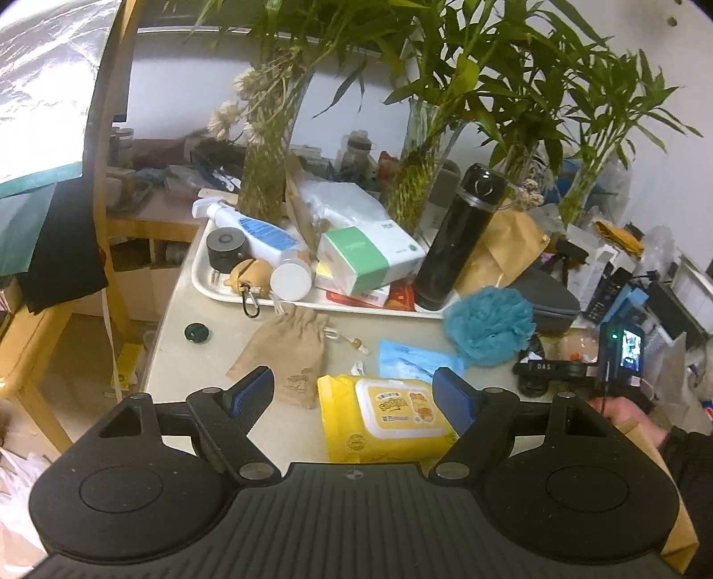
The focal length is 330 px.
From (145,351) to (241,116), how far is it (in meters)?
0.736

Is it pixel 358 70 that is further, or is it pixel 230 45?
pixel 230 45

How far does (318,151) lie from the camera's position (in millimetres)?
901

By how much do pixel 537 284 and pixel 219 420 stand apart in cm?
60.7

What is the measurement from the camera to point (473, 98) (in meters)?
0.417

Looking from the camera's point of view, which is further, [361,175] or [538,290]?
[361,175]

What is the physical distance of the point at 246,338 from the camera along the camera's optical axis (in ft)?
1.261

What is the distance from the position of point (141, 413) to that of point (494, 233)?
582 mm

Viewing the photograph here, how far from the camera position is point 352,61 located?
79.7 centimetres

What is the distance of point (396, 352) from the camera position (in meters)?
0.419

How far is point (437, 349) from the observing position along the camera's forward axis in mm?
462

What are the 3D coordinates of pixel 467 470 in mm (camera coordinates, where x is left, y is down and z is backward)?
(-24, 36, -60)

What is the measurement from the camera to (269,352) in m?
0.362

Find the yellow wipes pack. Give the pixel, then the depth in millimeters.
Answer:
[392,414], 279 millimeters

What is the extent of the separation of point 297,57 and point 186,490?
1.215ft

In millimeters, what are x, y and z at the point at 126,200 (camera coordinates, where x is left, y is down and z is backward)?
(569, -244, -660)

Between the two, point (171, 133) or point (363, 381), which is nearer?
point (363, 381)

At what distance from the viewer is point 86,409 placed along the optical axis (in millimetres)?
603
